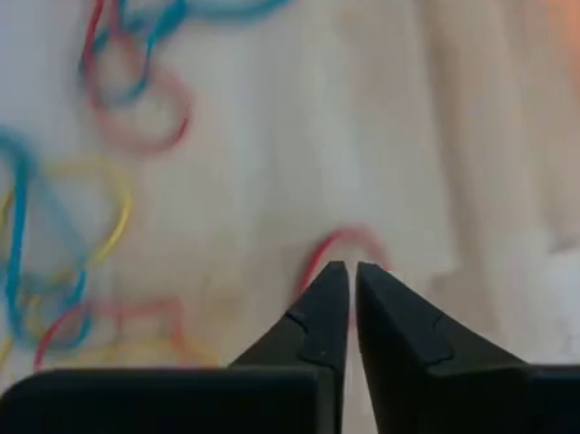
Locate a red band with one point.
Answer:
(341, 245)

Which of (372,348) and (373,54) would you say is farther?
(373,54)

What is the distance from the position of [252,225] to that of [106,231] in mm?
53

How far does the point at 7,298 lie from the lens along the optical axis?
15.2 cm

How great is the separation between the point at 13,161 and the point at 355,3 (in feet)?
0.474

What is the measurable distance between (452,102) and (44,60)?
6.29 inches

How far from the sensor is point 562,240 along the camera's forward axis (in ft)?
0.573

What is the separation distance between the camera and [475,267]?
0.170 meters

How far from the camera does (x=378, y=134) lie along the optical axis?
170 mm

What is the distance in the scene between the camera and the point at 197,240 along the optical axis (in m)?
0.160

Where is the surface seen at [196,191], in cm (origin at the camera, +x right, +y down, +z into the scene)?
(-3.5, -1.0, 16.1)

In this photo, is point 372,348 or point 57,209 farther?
point 57,209

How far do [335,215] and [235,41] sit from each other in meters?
0.079

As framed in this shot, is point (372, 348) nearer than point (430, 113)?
Yes

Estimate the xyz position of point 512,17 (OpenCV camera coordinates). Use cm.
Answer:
(10.0, -9.0, 18.0)

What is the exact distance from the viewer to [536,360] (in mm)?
170

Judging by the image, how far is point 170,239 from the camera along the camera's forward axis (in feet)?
0.521

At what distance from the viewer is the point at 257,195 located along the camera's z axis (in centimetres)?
16.3
